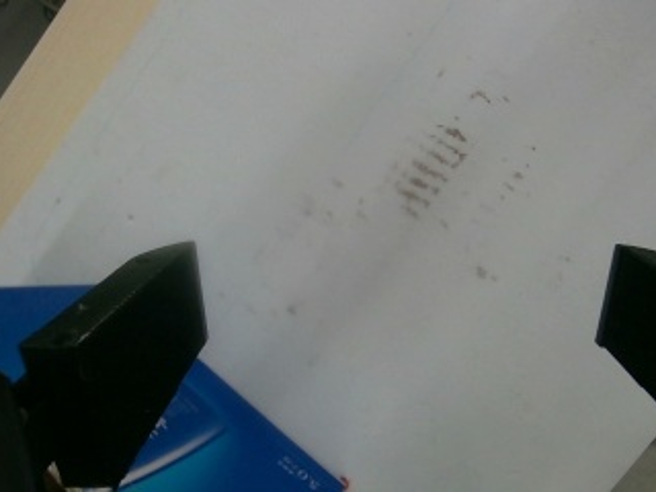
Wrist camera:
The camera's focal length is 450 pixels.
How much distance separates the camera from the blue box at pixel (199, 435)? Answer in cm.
Around 28.4 centimeters.

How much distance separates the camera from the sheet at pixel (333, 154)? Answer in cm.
Around 34.1 centimeters.

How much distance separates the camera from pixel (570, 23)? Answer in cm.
Around 30.8 centimeters.

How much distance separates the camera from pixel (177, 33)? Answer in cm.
Around 37.2 centimeters.

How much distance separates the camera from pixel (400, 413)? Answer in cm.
Around 32.5 centimeters.

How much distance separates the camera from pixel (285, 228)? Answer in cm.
Around 34.7 centimeters.

